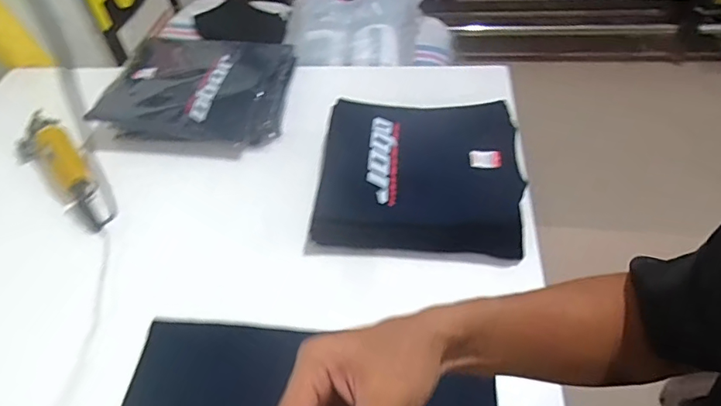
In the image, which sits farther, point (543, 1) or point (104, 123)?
point (543, 1)

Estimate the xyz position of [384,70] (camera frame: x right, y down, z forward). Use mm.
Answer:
(55, -306, 1134)

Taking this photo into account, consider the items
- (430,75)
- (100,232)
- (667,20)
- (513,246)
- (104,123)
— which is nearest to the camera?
(513,246)

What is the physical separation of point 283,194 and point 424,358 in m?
0.637

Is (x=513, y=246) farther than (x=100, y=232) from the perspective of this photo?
No

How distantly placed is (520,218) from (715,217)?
2203 millimetres

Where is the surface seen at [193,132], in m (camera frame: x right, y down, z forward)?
(-0.333, -0.142, 0.975)

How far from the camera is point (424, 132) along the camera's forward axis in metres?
0.892

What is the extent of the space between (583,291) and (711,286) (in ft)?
0.281

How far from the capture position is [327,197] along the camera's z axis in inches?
32.17

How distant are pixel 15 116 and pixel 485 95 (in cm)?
102.8

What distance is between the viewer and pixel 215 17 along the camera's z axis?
53.51 inches

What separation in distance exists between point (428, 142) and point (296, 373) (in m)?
0.640

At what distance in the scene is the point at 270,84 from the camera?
1.004m

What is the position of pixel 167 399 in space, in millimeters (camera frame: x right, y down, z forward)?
(-246, 250, 629)

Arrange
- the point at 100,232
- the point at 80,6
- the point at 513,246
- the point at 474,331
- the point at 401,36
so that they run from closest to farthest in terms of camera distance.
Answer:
1. the point at 474,331
2. the point at 513,246
3. the point at 100,232
4. the point at 401,36
5. the point at 80,6

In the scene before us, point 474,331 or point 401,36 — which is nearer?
point 474,331

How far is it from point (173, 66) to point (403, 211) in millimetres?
650

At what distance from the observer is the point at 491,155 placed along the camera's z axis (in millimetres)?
841

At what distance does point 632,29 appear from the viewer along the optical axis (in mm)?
2293

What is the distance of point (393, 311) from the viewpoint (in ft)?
2.593

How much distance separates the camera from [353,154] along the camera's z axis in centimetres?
85.7

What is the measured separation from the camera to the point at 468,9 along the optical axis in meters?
2.353
